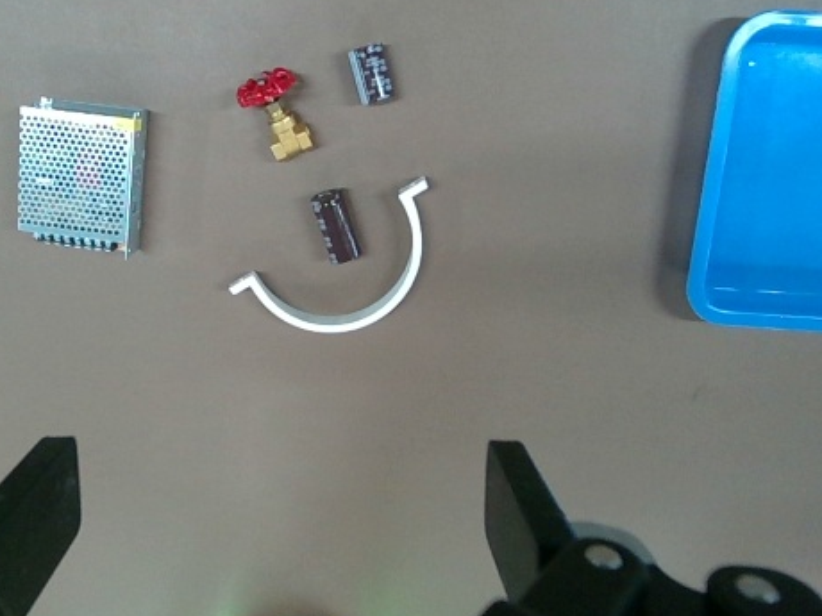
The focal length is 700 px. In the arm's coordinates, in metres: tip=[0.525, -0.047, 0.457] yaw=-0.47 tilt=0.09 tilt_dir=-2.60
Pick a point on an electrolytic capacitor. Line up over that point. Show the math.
Electrolytic capacitor: pixel (329, 204)
Where the gripper would land: (337, 204)
Gap right in the picture ≈ -0.007 m
Gap up in the picture ≈ 0.001 m
Picture right, in the arm's axes = (cos(yaw), sin(yaw)) = (cos(-0.47), sin(-0.47)) = (0.892, -0.453)
Picture up, in the arm's axes = (-sin(yaw), cos(yaw)) = (0.453, 0.892)
Move = gap right × picture right + gap up × picture up = -0.007 × (0.892, -0.453) + 0.001 × (0.453, 0.892) = (-0.006, 0.004) m
Target = tip + move = (0.525, -0.047) + (-0.006, 0.004) = (0.519, -0.043) m
Length of the move = √((-0.006)² + 0.004²) = 0.007 m
Lined up before the move (within 0.02 m)? 0.007 < 0.02, so yes
